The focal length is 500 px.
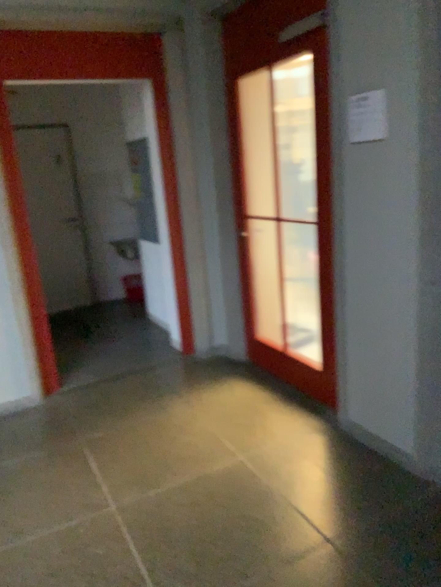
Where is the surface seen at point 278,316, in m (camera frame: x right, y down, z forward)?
(0.45, 0.23, 3.82)

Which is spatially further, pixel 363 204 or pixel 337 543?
pixel 363 204

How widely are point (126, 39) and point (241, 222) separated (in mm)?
1455

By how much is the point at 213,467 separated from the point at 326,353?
927mm

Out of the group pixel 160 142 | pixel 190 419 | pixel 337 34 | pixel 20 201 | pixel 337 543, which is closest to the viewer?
pixel 337 543

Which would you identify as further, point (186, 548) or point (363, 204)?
point (363, 204)

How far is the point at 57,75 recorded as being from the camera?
10.4 feet

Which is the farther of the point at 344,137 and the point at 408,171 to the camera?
the point at 344,137

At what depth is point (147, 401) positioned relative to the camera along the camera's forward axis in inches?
127

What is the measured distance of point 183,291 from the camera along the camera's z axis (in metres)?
3.83

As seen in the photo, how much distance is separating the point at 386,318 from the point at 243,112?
1790 mm

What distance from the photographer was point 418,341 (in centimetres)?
212

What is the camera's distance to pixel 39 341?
11.0 ft

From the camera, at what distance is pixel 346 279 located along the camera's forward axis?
252cm

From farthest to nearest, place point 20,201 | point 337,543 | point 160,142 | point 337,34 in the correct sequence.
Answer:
point 160,142 → point 20,201 → point 337,34 → point 337,543

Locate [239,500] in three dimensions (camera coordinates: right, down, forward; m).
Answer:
(0.09, 0.95, 2.20)

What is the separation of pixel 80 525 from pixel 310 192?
2.95 meters

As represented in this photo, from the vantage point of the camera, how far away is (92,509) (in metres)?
2.23

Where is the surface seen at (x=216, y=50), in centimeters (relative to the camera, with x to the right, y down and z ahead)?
(-2, -161, 336)

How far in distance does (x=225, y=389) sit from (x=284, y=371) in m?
0.42

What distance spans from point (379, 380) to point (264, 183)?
5.57 ft

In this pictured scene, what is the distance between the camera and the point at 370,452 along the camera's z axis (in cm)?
250

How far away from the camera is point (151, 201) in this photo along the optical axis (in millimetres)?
4289
